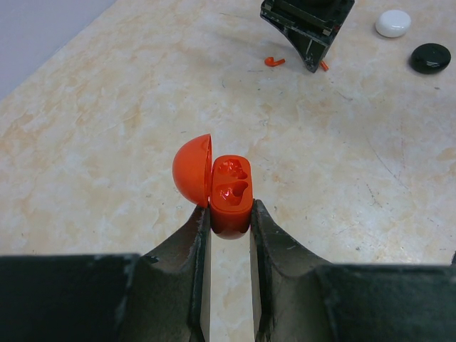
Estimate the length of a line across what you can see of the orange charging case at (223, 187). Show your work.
Physical span ≈ 4.6 cm
Opposite edges: (186, 144), (249, 218)
Span in pixels = √((249 - 186)² + (218 - 144)²) = 97 px
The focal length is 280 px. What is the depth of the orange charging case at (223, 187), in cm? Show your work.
Depth = focal length × physical span / span in pixels = 280 × 4.6 / 97 = 13.3 cm
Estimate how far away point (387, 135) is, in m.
0.363
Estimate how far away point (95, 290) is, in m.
0.032
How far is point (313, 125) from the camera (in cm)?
38.4
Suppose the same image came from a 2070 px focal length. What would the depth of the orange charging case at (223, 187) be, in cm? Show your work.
Depth = focal length × physical span / span in pixels = 2070 × 4.6 / 97 = 98.2 cm
